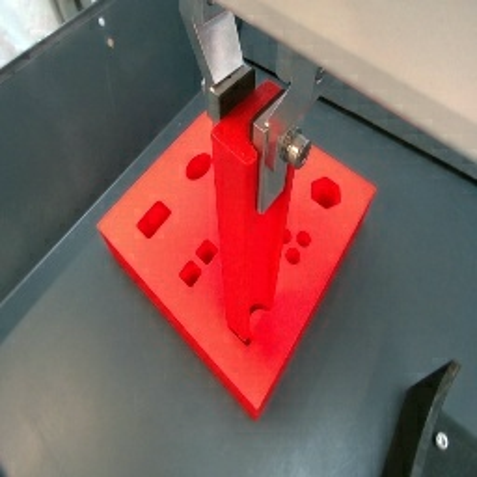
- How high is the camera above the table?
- The camera is at 306mm.
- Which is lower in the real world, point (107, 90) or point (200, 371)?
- Point (200, 371) is lower.
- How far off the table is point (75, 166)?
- It's 43mm up.
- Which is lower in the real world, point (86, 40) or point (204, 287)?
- It's point (204, 287).
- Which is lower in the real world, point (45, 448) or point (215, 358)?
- It's point (45, 448).
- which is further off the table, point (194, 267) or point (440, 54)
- It's point (440, 54).
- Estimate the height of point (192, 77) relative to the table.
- It's 22mm up.
